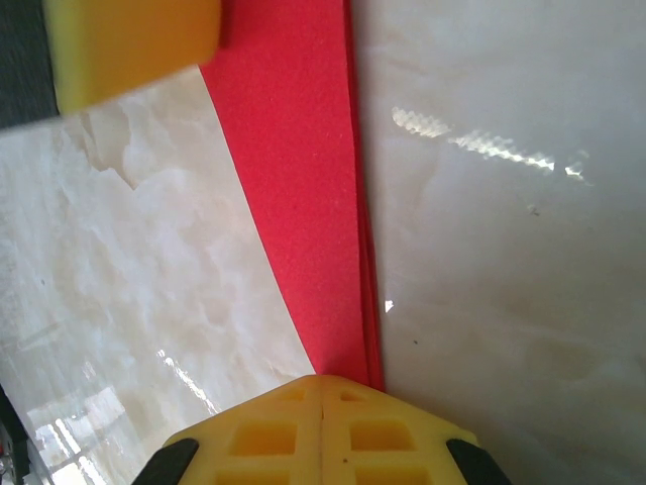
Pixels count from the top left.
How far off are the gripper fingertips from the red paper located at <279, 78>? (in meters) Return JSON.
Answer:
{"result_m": 0.072}
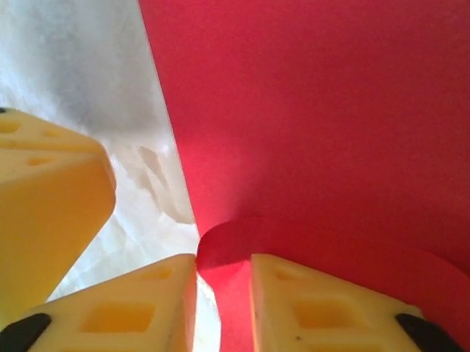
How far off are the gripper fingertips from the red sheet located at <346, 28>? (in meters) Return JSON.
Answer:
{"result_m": 0.062}
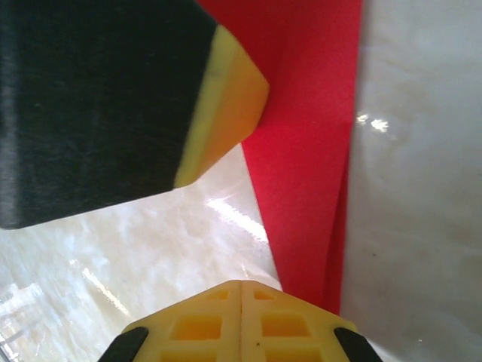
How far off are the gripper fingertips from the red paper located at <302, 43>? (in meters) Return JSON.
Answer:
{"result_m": 0.077}
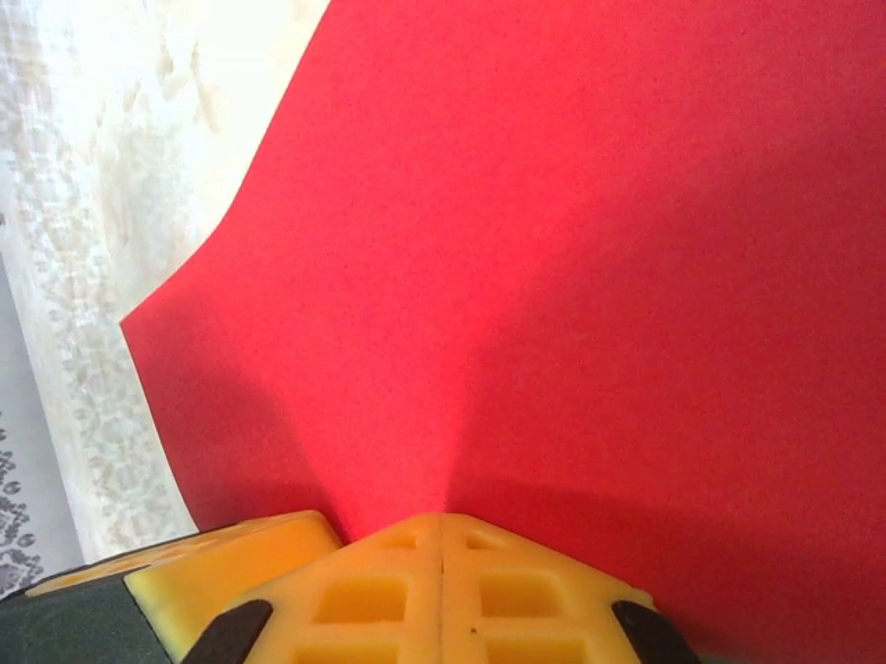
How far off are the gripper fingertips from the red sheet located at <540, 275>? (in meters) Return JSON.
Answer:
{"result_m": 0.050}
